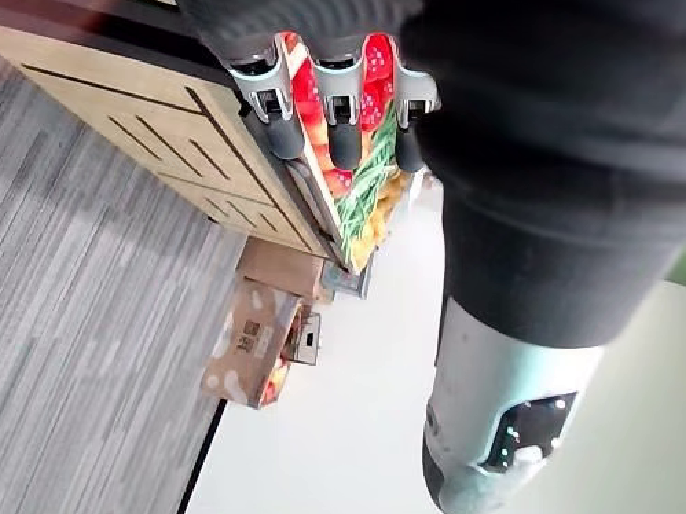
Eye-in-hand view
Checking: how far is pixel 105,338 from my camera right now?
1.23 m
Could you estimate how far pixel 668,423 is from the camera?
1.92 m
How far away does pixel 178,186 sit from the point where this was shot?
1.18 m
Pixel 162,184 and pixel 263,412: which of them is farther from the lens?
Pixel 263,412
Of pixel 323,410 and pixel 103,224, which is a longer way from the camera?
Pixel 323,410
